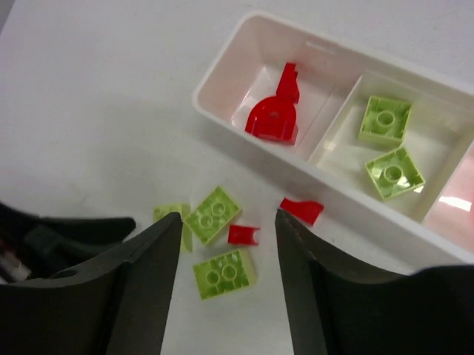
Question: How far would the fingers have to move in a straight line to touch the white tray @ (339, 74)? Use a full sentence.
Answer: Distance from the claw tips to the white tray @ (339, 74) is estimated at 16.9 centimeters.

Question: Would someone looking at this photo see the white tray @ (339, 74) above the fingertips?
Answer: Yes.

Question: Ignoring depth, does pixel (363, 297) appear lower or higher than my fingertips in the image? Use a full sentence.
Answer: In the image, pixel (363, 297) appears lower than the fingertips.

